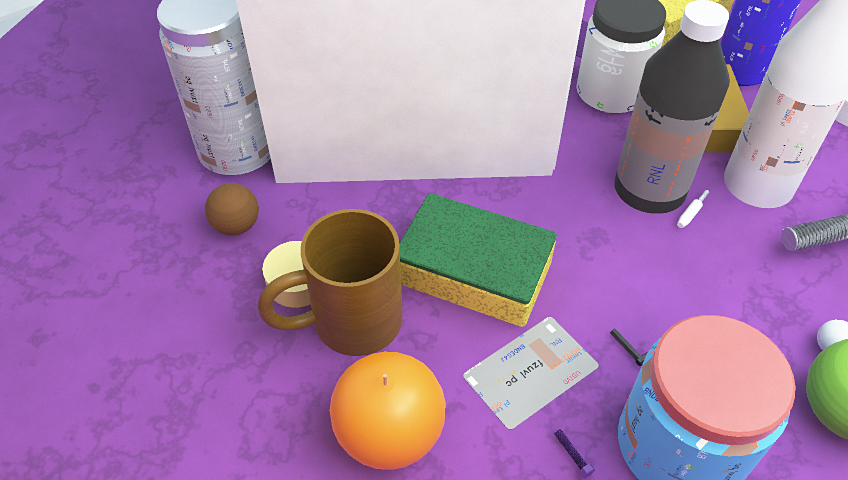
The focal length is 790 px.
(1) From where this photo was taken, how far away is the sponge seen at (x=476, y=258)?
(1) 37.5 cm
(2) 59.2 cm
Solution: (2)
(2) From where this photo was taken, how far away is the bottle seen at (x=675, y=112)?
(1) 58.1 cm
(2) 112.1 cm
Solution: (1)
(3) From where this photo was taken, how far away is the jar seen at (x=706, y=402)?
(1) 44.6 cm
(2) 15.9 cm
(3) 74.6 cm
(4) 26.7 cm
Solution: (1)
(4) From where this photo was taken, how far away is the surface at (x=800, y=352)?
(1) 58.3 cm
(2) 35.8 cm
Solution: (1)
(5) From where this photo was taken, how far away is the ball seen at (x=231, y=209)?
(1) 13.2 cm
(2) 62.3 cm
(3) 28.7 cm
Solution: (2)
(6) From where this photo was taken, how far away is the surface at (x=61, y=212)?
(1) 67.1 cm
(2) 136.2 cm
Solution: (1)
(7) The surface at (x=214, y=125) — depth?
(1) 19.1 cm
(2) 64.3 cm
(3) 35.1 cm
Solution: (2)
